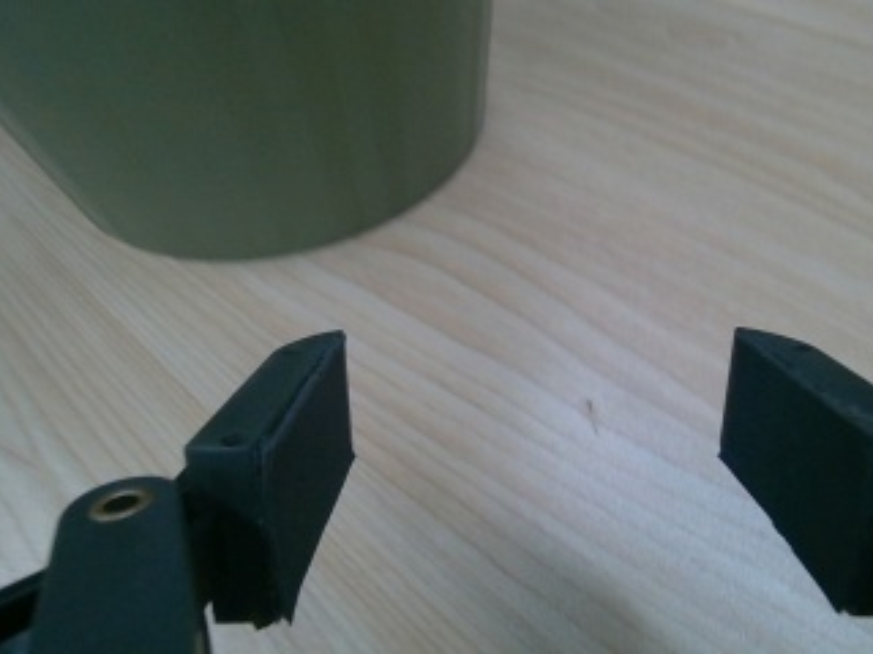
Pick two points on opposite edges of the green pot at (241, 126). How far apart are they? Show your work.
Real size ≈ 13.9 cm
Edges: (9, 129), (478, 129)
Size in pixels = 478 − 9 = 469 px
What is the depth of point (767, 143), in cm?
22.5
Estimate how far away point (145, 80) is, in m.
0.14
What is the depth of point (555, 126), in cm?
23.2
